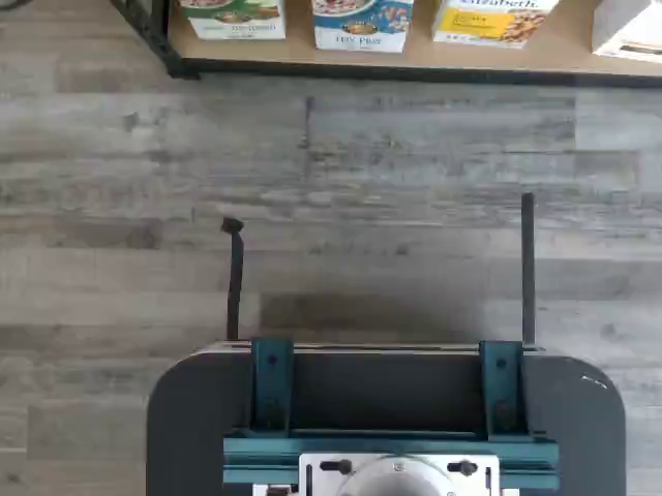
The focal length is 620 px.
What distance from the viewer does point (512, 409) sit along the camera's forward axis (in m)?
0.572

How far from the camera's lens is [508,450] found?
51.8 centimetres

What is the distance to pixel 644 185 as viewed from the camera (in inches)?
38.65

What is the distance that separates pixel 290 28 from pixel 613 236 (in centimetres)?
58.7

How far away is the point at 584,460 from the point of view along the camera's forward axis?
2.060ft

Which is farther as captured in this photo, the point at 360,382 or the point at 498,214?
the point at 498,214

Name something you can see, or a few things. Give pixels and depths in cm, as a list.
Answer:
- tan shelf board [434,62]: 91.6 cm

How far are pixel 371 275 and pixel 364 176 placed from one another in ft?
0.518

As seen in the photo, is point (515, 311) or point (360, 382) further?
point (515, 311)

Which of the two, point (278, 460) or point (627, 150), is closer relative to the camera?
point (278, 460)

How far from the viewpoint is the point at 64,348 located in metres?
0.993

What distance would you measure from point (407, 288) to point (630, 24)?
1.563 ft

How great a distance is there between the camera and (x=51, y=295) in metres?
0.996

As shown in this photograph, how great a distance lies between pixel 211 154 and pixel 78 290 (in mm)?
303

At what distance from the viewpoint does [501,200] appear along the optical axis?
0.984 m

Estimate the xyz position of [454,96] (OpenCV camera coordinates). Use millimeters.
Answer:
(182, -258, 990)

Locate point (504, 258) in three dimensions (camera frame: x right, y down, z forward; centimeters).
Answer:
(25.8, -0.1, 98.1)

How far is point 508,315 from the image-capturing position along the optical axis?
977 millimetres
